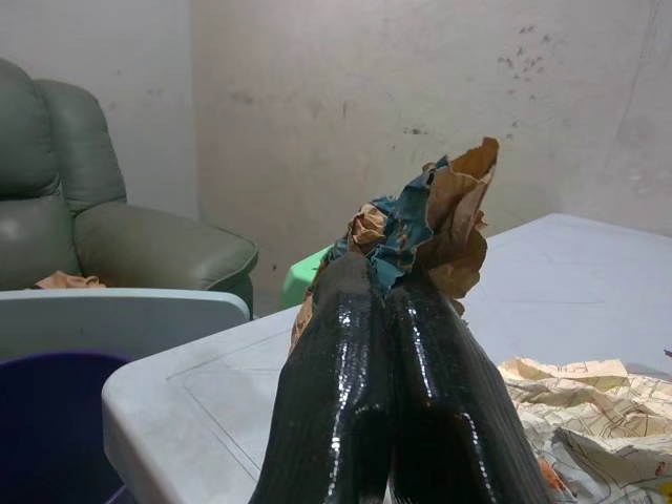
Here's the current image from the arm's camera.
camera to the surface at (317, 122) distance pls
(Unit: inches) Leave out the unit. 43.5
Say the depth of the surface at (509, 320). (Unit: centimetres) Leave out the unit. 35.6
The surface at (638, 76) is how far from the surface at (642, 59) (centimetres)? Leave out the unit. 2.5
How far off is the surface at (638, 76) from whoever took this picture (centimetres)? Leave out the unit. 69.6
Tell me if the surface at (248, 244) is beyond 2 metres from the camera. No
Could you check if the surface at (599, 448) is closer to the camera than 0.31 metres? Yes
